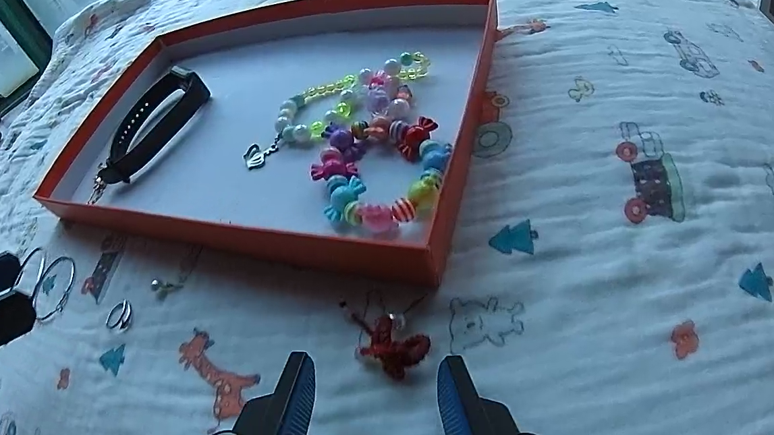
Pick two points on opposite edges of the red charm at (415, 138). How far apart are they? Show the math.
True size ≈ 2.1 cm
Endpoints: (404, 157), (427, 118)
Size in pixels = √((427 − 404)² + (157 − 118)²) = 45 px
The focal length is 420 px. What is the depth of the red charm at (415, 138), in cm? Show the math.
Distance = focal length × true size ÷ size in pixels = 420 × 2.1 ÷ 45 = 19.6 cm
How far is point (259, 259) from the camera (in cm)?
18.1
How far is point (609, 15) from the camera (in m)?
0.212
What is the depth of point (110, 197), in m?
0.245
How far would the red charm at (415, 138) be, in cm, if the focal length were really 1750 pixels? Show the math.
Distance = focal length × true size ÷ size in pixels = 1750 × 2.1 ÷ 45 = 81.7 cm
